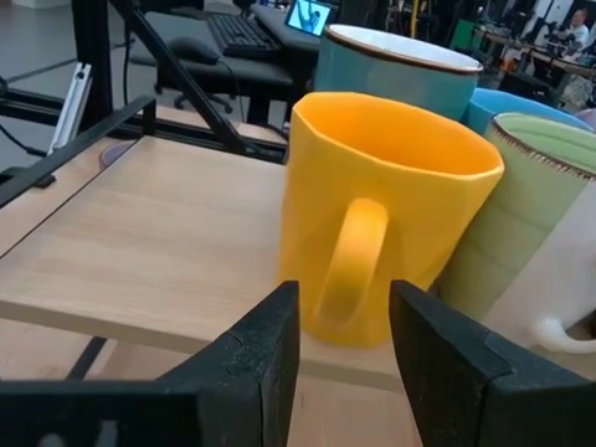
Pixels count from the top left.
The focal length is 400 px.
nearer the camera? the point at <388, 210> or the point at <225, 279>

The point at <388, 210>

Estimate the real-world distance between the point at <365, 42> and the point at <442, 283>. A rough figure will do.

Around 138 mm

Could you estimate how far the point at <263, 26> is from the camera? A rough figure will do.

Around 1107 mm

